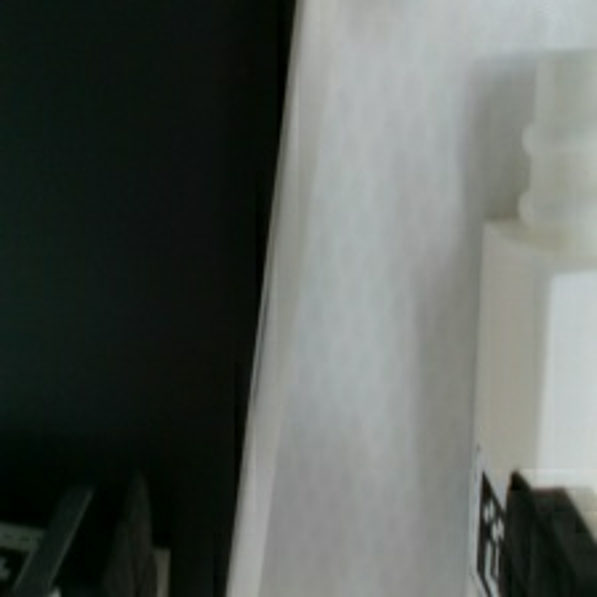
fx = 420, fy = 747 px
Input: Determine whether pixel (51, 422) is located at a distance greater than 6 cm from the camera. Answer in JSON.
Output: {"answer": true}
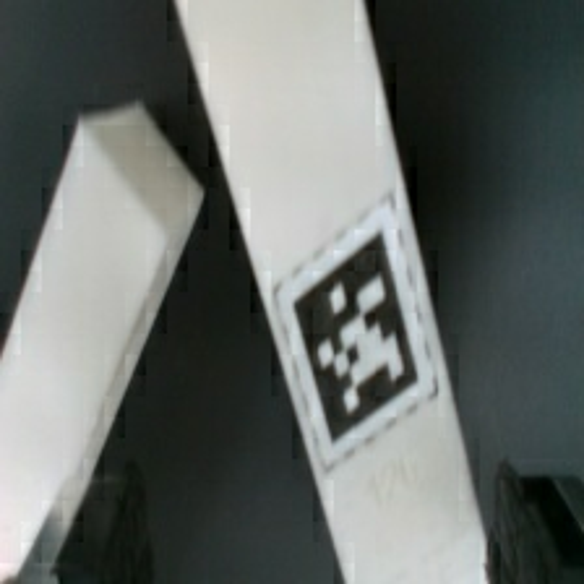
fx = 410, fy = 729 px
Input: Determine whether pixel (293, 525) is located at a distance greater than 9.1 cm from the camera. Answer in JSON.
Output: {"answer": true}
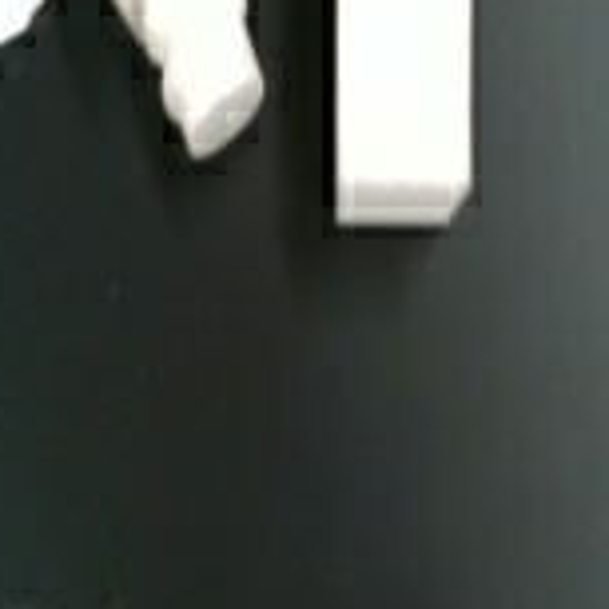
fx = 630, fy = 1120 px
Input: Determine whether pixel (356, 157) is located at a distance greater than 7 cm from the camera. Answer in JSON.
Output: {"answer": true}
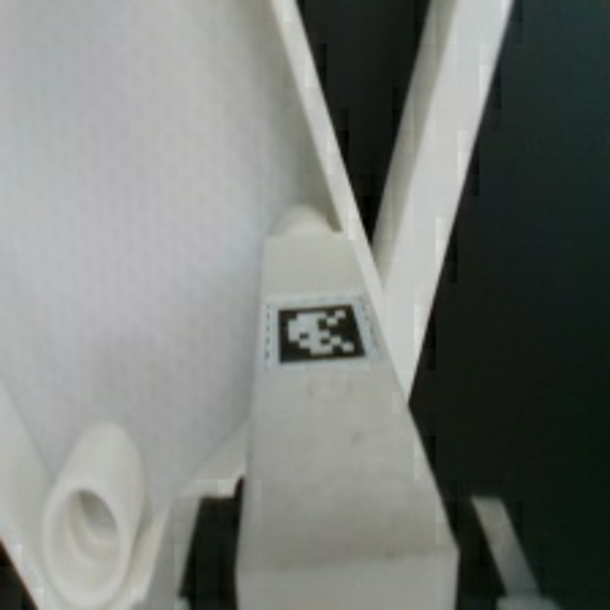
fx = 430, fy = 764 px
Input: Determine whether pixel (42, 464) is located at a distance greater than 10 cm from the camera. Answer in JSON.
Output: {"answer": true}
